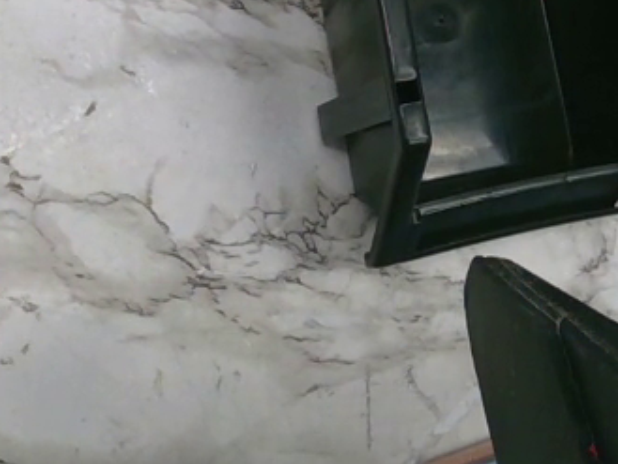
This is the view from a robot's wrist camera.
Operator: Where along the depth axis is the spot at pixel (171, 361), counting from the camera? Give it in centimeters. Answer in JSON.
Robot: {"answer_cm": 30.3}
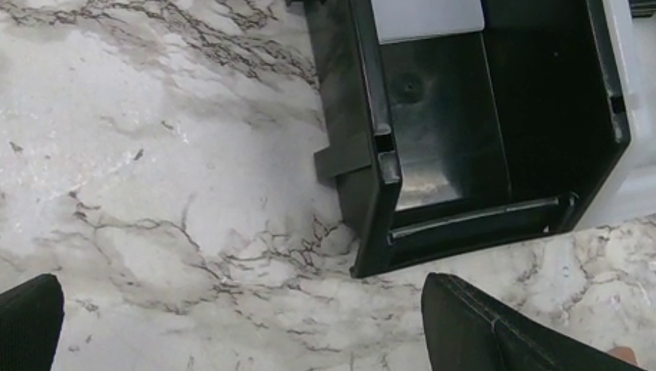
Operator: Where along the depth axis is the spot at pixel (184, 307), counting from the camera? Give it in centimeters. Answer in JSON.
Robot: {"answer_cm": 29.1}
